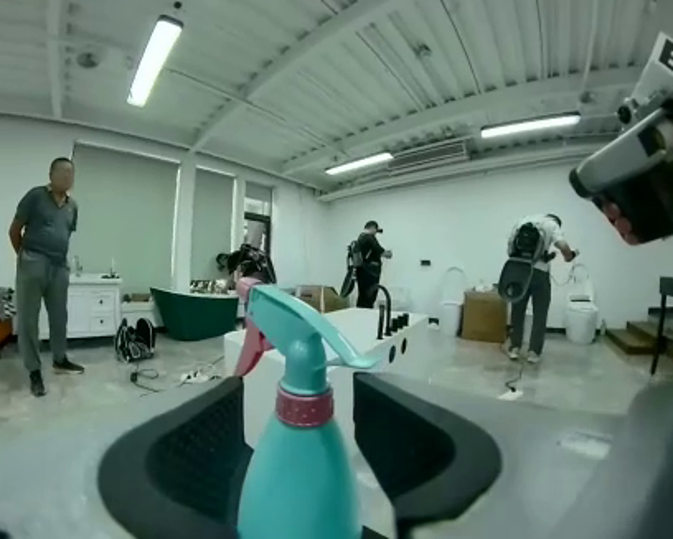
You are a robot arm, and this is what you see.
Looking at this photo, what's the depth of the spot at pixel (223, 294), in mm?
about 3656 millimeters
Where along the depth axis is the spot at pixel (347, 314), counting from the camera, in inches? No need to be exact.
about 87 inches
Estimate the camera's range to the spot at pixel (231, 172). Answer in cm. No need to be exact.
about 383 centimeters
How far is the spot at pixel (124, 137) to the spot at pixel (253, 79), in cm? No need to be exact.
about 211 centimeters
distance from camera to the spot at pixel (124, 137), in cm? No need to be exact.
about 241 centimeters
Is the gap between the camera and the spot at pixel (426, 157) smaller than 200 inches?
yes
